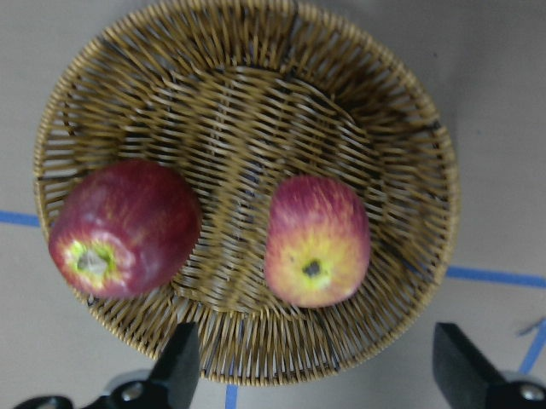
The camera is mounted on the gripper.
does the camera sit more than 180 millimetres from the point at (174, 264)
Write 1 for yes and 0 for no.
1
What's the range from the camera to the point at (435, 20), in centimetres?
Roughly 22.2 centimetres.
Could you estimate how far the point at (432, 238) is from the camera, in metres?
Roughly 0.246 metres from the viewpoint.
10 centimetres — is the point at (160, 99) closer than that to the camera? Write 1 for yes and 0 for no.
0
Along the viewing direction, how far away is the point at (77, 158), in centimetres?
I'd estimate 24.5 centimetres.
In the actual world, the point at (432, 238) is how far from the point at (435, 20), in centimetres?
About 12.6 centimetres.
